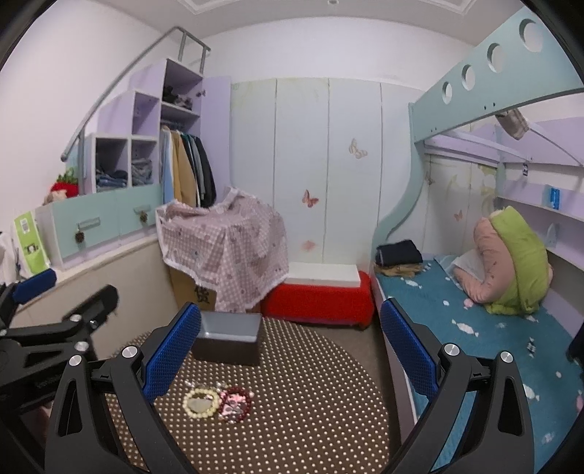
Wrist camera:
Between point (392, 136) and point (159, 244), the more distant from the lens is point (392, 136).
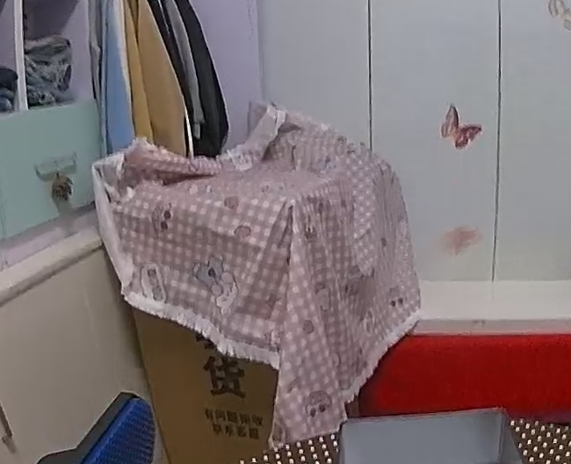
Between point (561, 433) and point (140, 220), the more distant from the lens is point (140, 220).
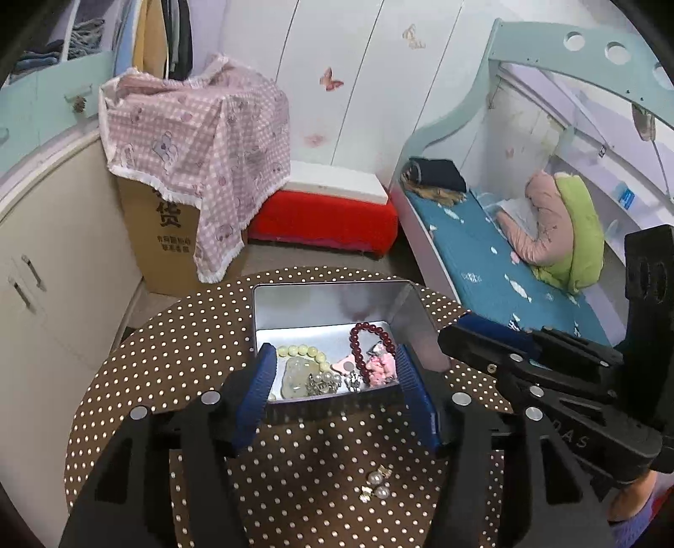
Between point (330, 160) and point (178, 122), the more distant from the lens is point (330, 160).
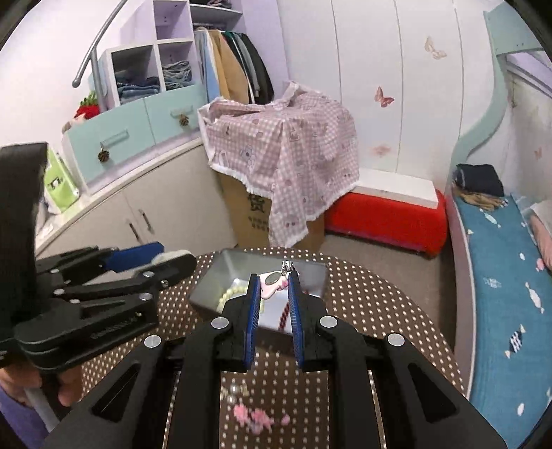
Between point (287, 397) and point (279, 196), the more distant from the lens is point (279, 196).
